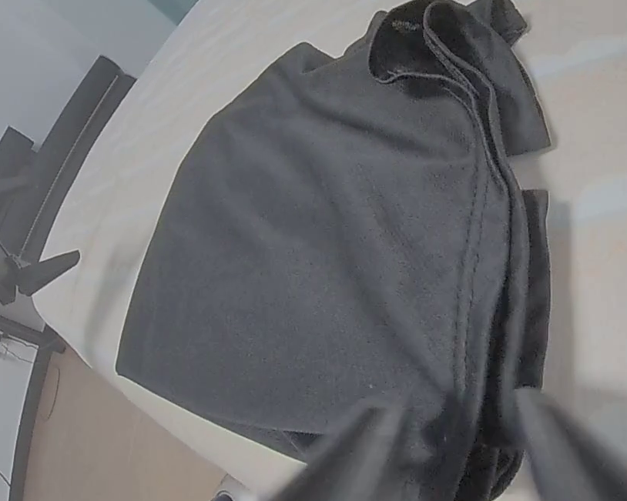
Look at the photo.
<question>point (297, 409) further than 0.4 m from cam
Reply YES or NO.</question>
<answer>NO.</answer>
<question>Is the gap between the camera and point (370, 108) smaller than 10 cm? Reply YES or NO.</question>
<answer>NO.</answer>
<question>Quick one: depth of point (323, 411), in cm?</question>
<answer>16.0 cm.</answer>
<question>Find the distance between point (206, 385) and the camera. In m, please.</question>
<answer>0.227 m.</answer>
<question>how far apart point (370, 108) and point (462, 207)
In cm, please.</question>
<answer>7.9 cm.</answer>
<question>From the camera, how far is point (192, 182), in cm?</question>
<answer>35.0 cm.</answer>
